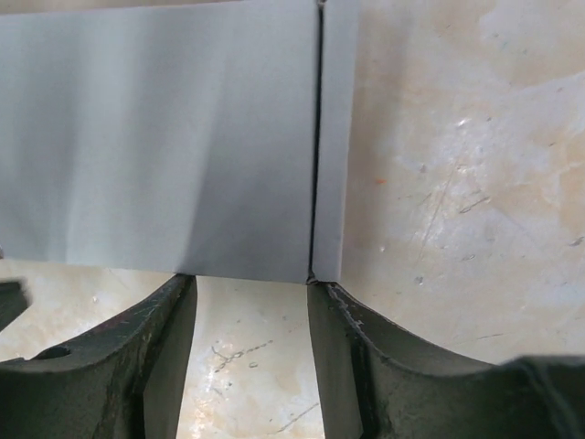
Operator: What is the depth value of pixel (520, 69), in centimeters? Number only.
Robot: 12.2
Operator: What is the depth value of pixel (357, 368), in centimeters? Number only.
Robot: 8.0
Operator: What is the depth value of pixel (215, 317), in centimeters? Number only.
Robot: 16.4
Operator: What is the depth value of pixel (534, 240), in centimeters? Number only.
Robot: 13.7
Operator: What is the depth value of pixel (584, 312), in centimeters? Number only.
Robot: 14.2
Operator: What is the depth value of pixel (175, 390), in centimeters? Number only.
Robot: 11.1
